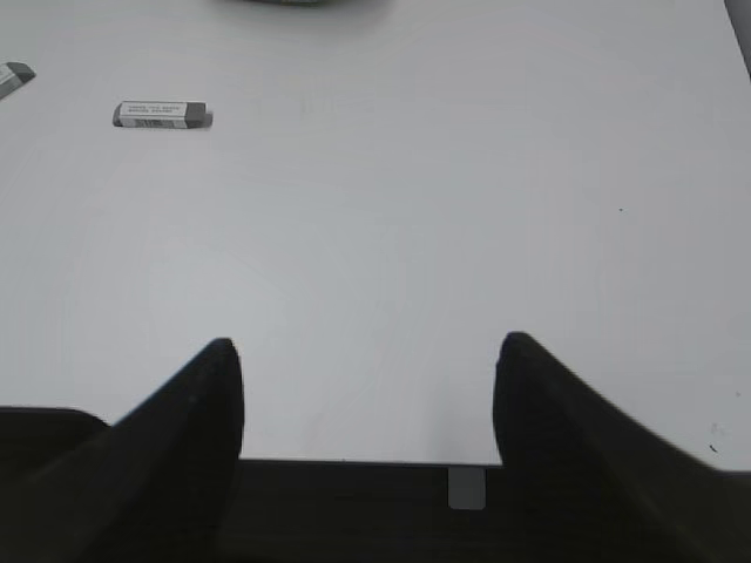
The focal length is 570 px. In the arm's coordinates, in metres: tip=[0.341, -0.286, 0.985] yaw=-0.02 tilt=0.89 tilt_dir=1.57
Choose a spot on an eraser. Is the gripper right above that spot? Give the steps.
Eraser: pixel (132, 114)
Where the gripper would land: (377, 480)
Gap right in the image ≈ -0.161 m
Gap up in the image ≈ 0.232 m
Image right, in the arm's axes = (cos(yaw), sin(yaw)) = (cos(-0.02), sin(-0.02)) = (1.000, -0.020)
Image up, in the arm's axes = (-sin(yaw), cos(yaw)) = (0.020, 1.000)
Move = gap right × image right + gap up × image up = -0.161 × (1.000, -0.020) + 0.232 × (0.020, 1.000) = (-0.156, 0.235) m
Goal = tip + move = (0.341, -0.286) + (-0.156, 0.235) = (0.185, -0.051) m
Distance to move = √((-0.156)² + 0.235²) = 0.282 m
Lined up (within 0.02 m)? 0.282 ≥ 0.02, so no
